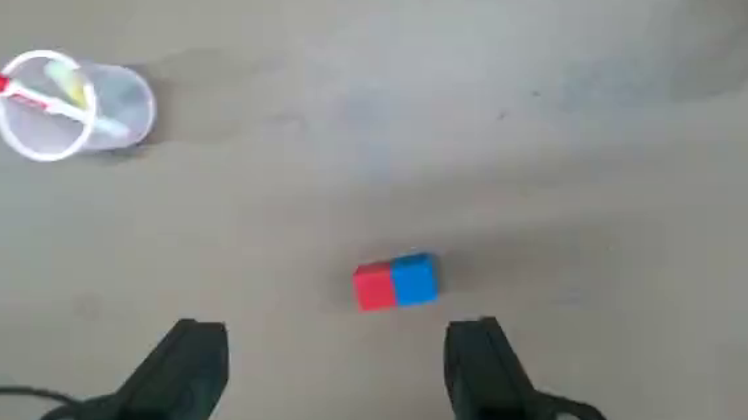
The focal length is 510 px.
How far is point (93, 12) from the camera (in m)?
0.507
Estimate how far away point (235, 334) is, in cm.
52.1
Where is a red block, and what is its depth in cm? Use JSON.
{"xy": [373, 278], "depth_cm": 46.0}
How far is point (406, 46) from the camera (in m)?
0.470
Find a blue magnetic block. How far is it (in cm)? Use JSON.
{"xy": [414, 271], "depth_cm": 45.6}
